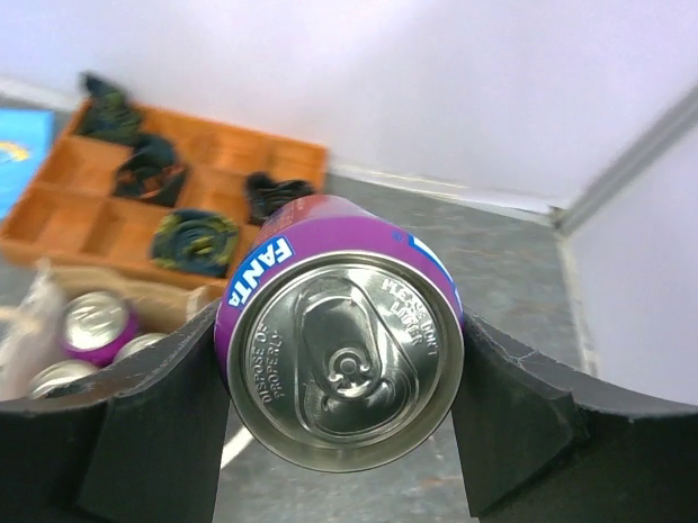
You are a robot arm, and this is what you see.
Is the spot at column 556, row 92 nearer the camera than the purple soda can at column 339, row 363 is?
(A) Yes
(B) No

B

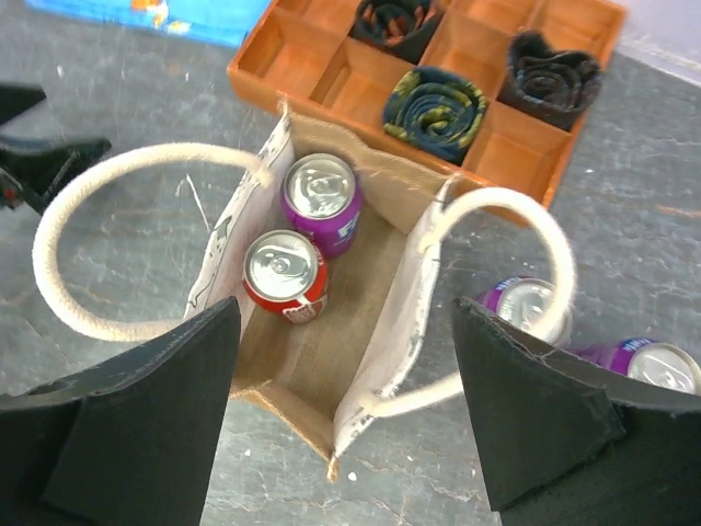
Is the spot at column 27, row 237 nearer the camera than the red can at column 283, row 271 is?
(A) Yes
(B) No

B

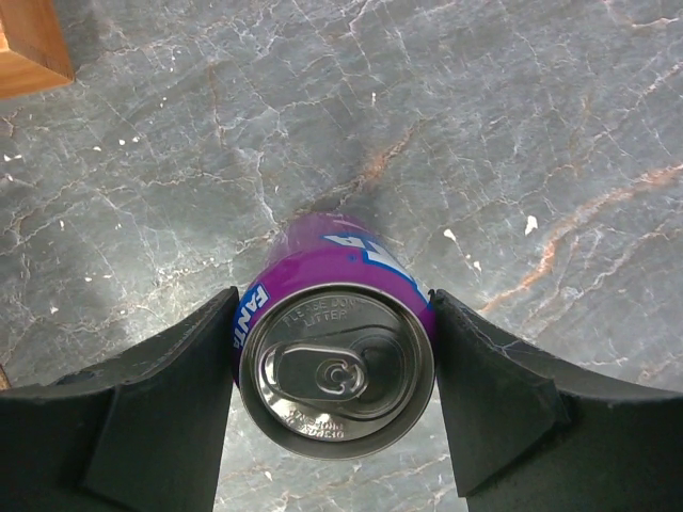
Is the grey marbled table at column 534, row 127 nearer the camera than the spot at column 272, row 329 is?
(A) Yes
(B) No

B

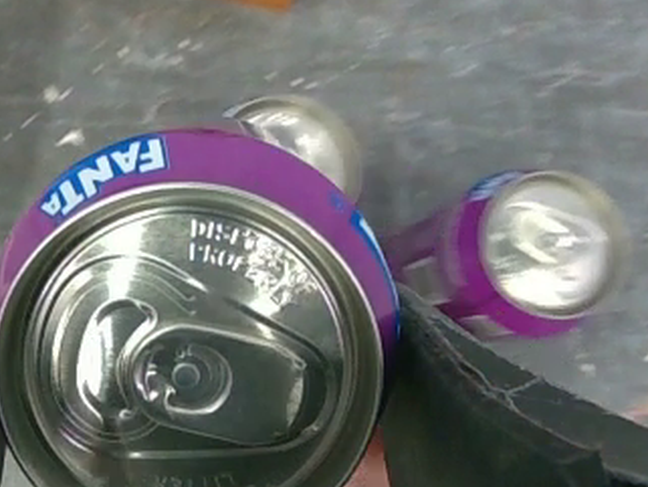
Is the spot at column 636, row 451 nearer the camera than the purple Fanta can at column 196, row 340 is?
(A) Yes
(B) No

A

